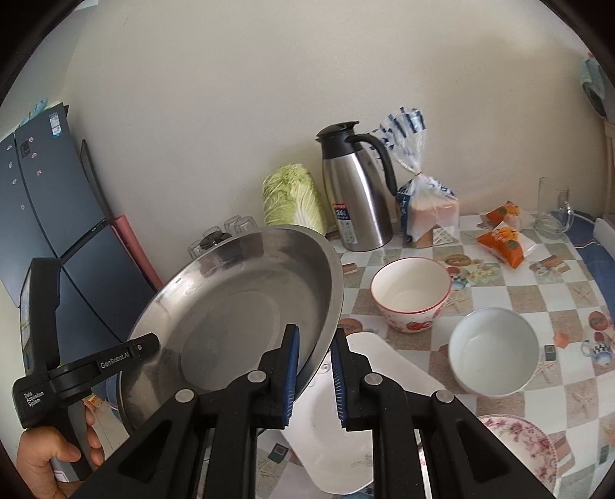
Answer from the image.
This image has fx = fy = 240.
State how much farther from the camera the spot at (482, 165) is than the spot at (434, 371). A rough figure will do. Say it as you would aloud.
sixteen centimetres

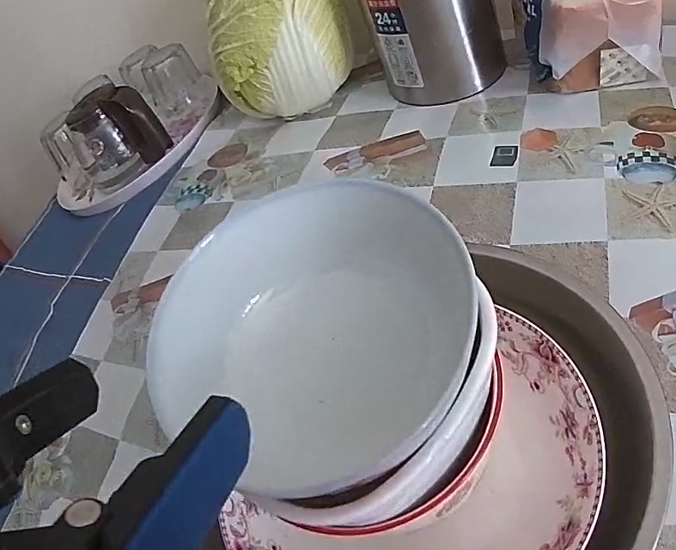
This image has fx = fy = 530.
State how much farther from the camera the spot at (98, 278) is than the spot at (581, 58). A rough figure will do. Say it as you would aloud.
fourteen centimetres

